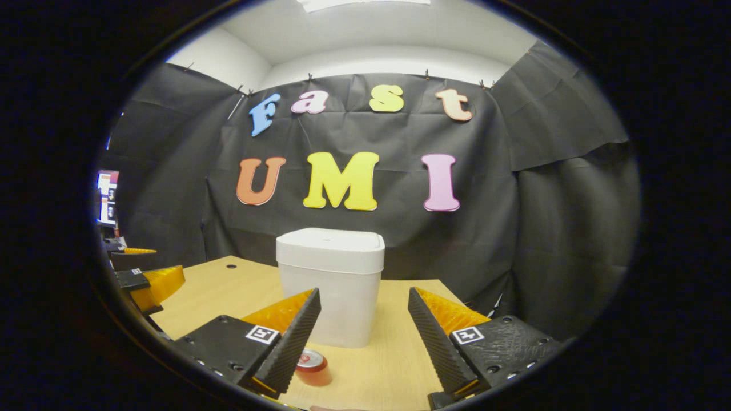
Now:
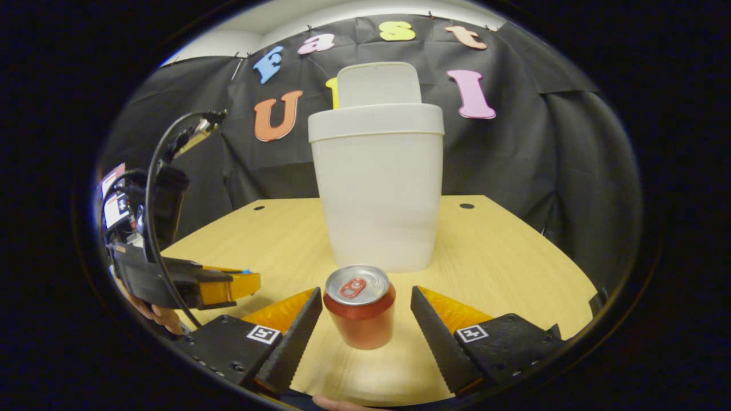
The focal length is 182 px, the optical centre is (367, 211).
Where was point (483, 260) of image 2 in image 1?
[413, 348]
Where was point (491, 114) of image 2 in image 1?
[455, 206]
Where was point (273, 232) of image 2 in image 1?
[243, 299]
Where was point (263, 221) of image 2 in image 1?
[233, 284]
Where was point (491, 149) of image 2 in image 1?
[450, 238]
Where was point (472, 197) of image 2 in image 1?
[426, 282]
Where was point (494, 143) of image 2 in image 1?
[454, 233]
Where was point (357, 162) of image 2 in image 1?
[310, 287]
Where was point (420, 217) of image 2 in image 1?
[356, 325]
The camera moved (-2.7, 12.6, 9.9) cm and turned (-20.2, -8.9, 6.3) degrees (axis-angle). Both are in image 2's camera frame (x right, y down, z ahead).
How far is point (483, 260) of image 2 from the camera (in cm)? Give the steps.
Match in image 1: (413, 348)
Lens distortion: too large to triangulate
Depth by eye ≈ 29.8 cm
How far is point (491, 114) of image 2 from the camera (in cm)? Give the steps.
Match in image 1: (455, 206)
Lens distortion: too large to triangulate
Depth by eye ≈ 48.8 cm
